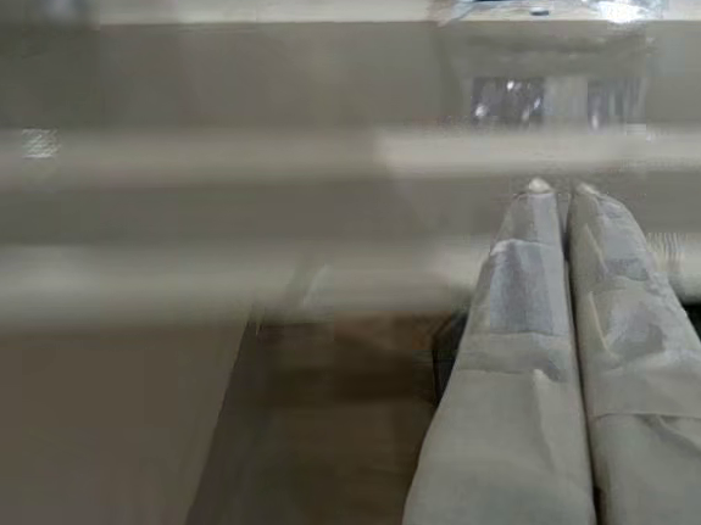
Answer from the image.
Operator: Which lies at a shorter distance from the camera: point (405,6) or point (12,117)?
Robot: point (12,117)
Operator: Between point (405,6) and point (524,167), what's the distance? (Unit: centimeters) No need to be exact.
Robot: 17 cm
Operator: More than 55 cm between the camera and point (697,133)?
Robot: no
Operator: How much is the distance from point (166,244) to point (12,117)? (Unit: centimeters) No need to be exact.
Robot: 11 cm
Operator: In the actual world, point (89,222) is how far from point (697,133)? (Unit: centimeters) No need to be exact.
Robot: 22 cm
